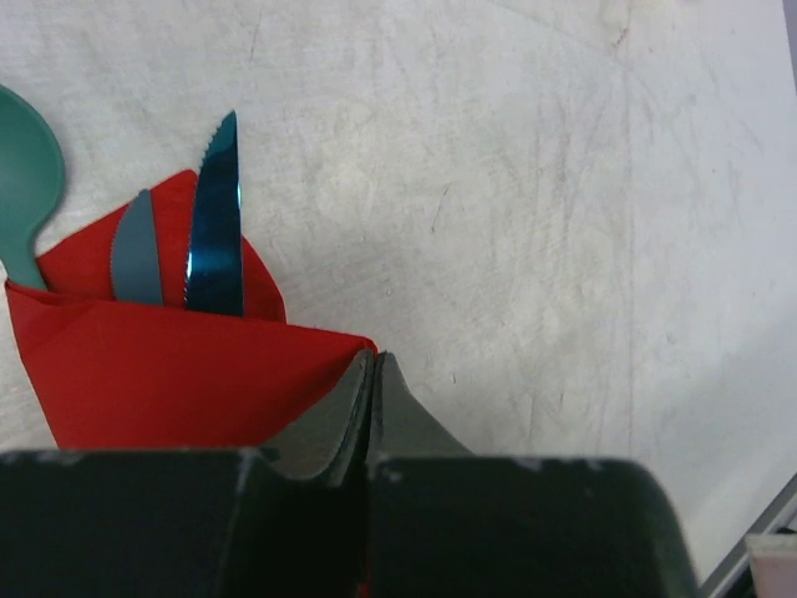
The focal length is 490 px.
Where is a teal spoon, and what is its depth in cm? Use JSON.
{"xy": [31, 161], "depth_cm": 14.1}
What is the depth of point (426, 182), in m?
0.218
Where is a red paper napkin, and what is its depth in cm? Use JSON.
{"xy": [126, 374], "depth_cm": 13.9}
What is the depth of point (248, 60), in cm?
17.8
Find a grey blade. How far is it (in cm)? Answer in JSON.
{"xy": [133, 249], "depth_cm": 15.5}
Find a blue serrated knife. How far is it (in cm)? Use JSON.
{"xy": [214, 274], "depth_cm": 16.6}
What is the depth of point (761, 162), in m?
0.372
